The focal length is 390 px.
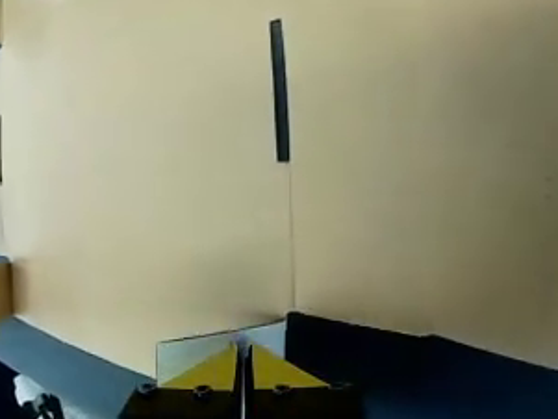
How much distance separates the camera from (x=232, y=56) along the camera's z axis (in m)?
0.119

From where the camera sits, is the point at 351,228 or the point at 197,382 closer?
the point at 197,382

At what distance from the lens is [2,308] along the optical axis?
7.59 inches

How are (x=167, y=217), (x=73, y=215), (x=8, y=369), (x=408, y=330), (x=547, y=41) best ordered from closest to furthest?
(x=547, y=41) < (x=408, y=330) < (x=167, y=217) < (x=73, y=215) < (x=8, y=369)

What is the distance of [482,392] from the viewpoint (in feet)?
0.308

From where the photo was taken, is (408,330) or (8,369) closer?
(408,330)

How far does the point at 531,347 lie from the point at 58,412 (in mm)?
1959

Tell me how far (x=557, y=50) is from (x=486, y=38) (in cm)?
2.0

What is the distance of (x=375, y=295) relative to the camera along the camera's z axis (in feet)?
0.349

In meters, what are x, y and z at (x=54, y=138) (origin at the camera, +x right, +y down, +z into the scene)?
(-0.109, -0.035, 0.166)

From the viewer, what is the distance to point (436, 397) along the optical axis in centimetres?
10.0

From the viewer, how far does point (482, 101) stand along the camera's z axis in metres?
0.088

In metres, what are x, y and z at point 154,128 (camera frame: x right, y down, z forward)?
(-0.045, -0.030, 0.136)

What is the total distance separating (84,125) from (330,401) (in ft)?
0.483

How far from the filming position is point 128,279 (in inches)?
5.92

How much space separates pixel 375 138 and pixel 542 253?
5.5cm

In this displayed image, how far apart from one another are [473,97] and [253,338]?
3.78 inches

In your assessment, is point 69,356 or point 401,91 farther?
point 69,356

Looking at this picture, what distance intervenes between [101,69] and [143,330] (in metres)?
0.113

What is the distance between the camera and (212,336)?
12.4 centimetres

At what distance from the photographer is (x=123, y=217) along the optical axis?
0.486 ft

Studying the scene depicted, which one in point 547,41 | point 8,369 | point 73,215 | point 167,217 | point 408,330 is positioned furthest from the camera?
point 8,369

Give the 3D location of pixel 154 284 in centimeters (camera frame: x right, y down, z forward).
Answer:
(-4.8, 2.9, 14.4)
